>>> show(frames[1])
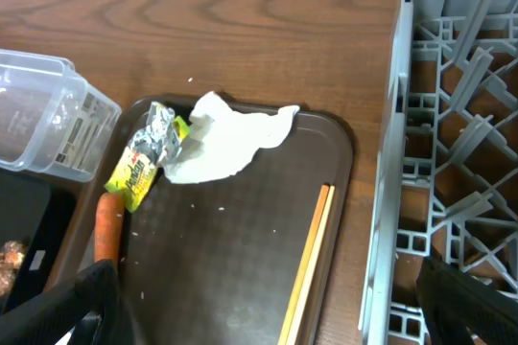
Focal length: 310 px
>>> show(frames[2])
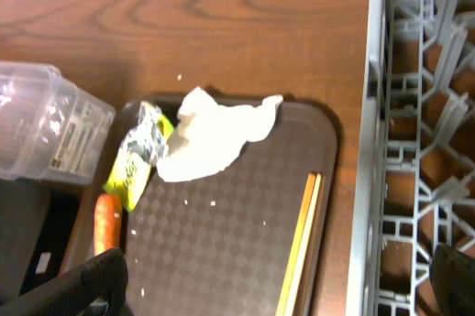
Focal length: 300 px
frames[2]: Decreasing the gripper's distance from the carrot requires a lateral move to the left.
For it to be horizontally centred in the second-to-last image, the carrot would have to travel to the right.
